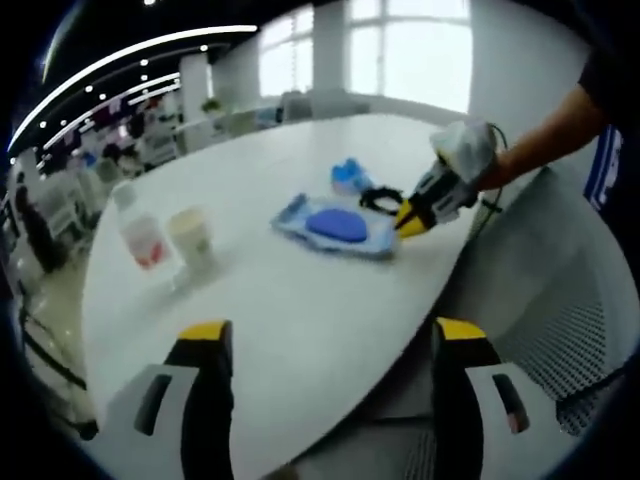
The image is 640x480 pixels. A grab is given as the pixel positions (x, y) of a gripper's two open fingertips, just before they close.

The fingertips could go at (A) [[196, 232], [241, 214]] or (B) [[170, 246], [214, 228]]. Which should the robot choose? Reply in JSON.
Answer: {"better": "B", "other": "finger_hits_object"}

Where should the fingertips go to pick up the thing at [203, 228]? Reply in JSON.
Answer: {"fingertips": [[169, 247], [214, 223]]}

